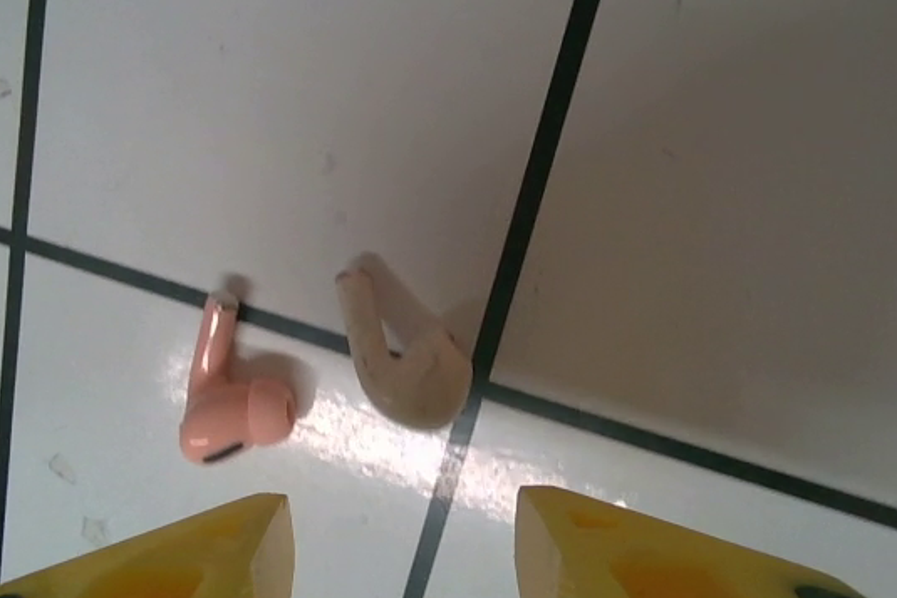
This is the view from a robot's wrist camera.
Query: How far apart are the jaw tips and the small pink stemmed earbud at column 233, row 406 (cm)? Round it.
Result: It measures 4 cm.
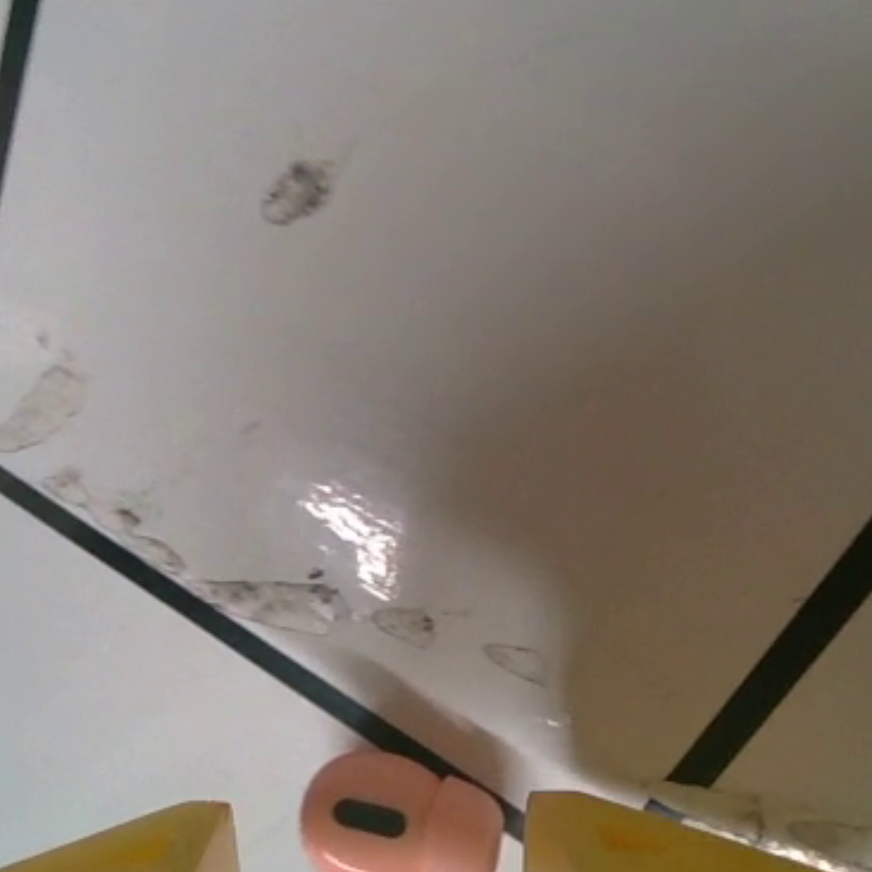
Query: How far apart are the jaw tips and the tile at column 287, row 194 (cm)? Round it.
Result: It measures 7 cm.
